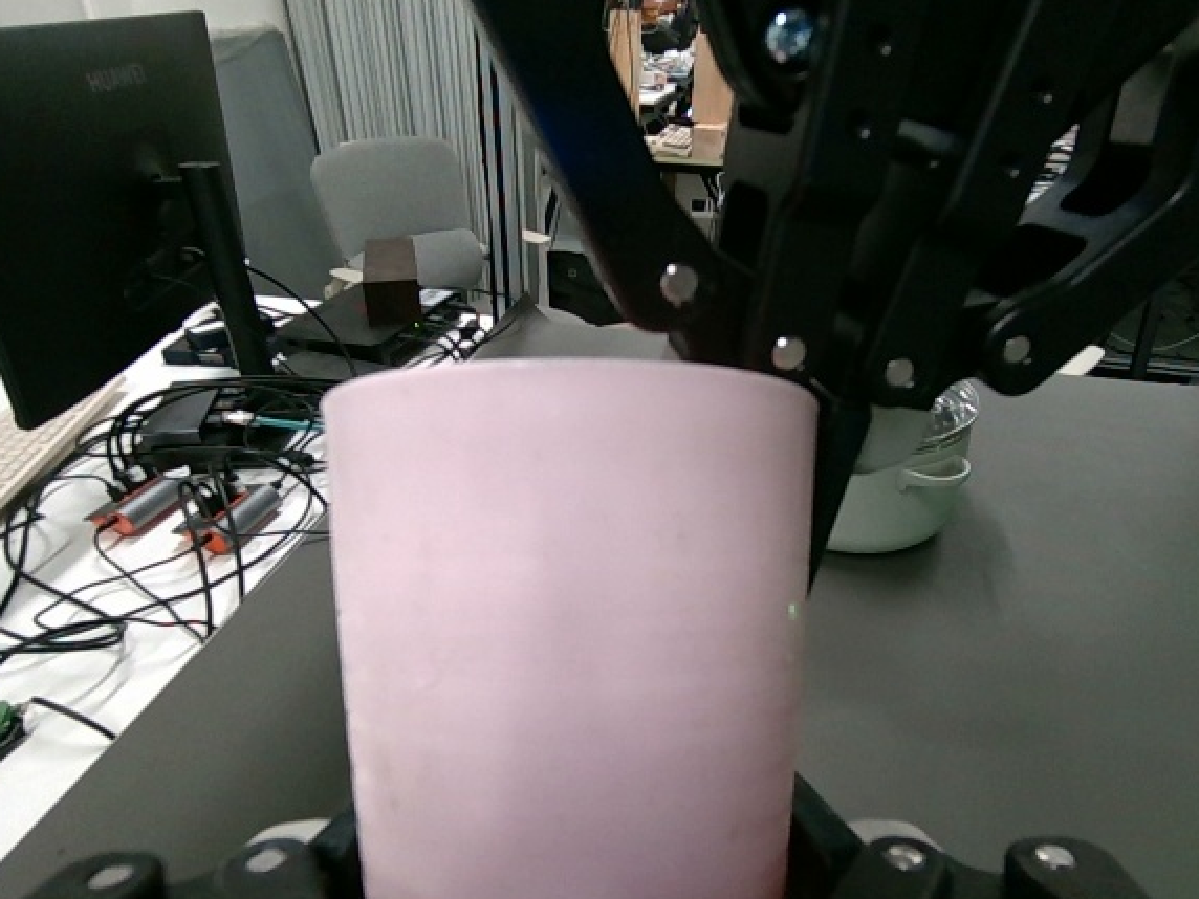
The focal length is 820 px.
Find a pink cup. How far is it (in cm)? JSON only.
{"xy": [571, 537], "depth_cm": 11.8}
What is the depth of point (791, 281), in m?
0.132
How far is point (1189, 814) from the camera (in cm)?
59.8
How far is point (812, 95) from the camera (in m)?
0.119
